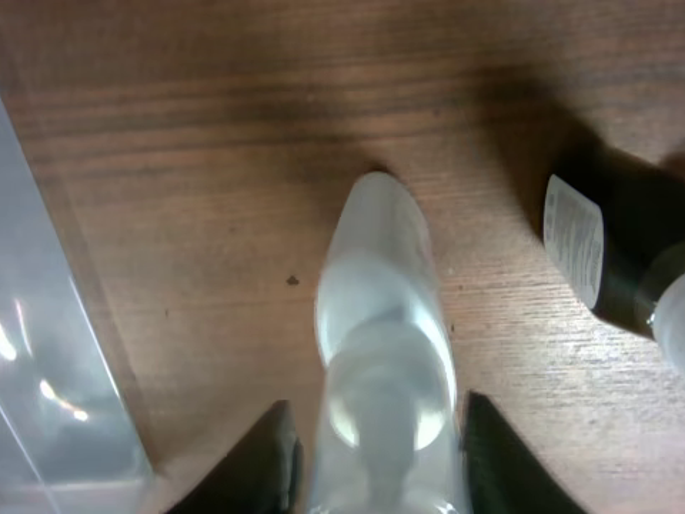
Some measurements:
- viewer distance to the spot at pixel <146, 333>: 240 mm
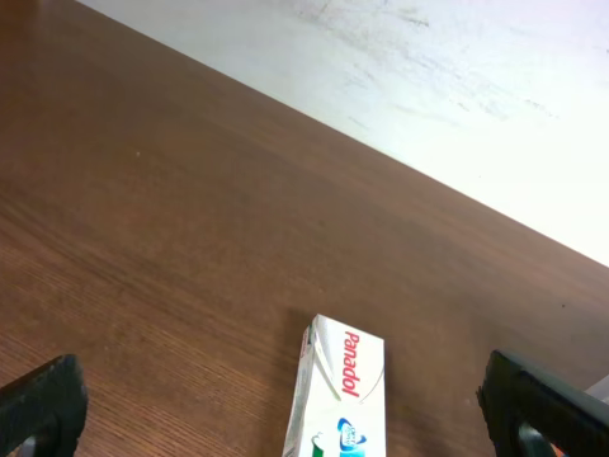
- viewer distance to the spot at pixel <451, 265>: 449 mm
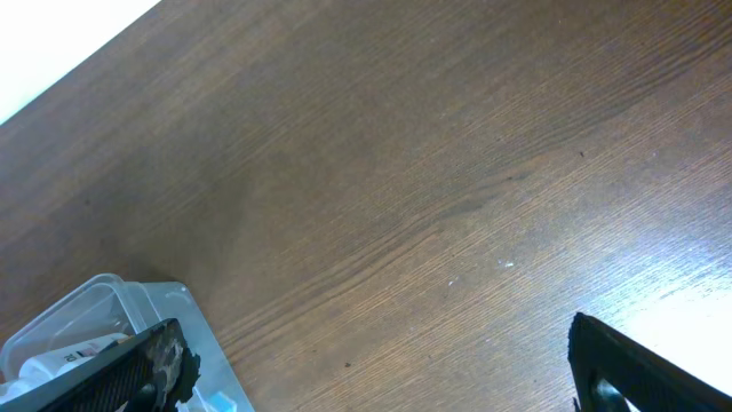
- viewer distance to the spot at pixel <691, 311>: 315 mm
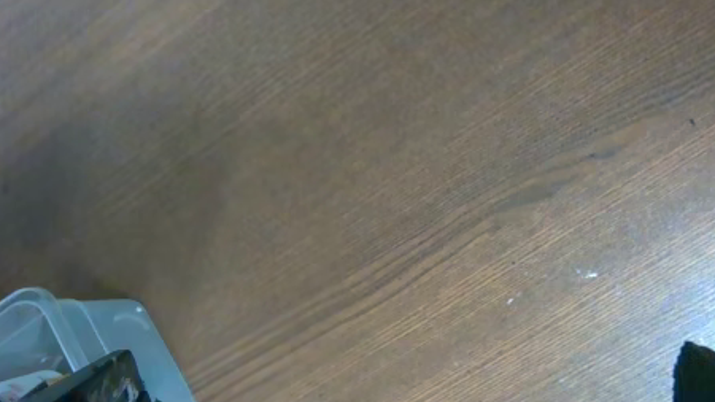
- viewer distance to the spot at pixel <696, 336>: 319 mm
